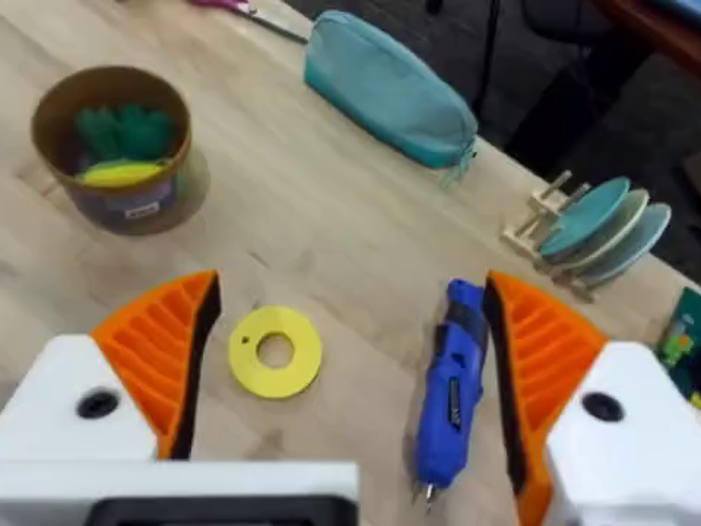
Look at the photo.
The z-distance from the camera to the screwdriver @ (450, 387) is 50.2 centimeters.
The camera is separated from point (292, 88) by 66.3 centimeters.
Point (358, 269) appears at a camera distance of 58.0 centimeters.
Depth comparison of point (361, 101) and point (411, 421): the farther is point (361, 101).
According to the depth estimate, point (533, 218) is 64.4 centimeters from the camera.
